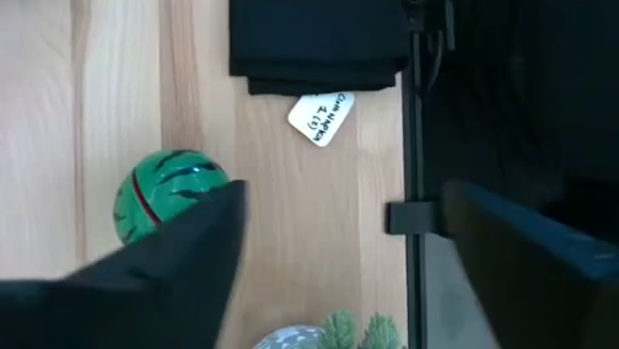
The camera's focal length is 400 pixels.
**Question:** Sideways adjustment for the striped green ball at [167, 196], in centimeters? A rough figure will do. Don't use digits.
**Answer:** Left: eight centimetres.

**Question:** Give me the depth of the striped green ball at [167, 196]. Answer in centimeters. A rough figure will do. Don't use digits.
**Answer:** Nineteen centimetres.

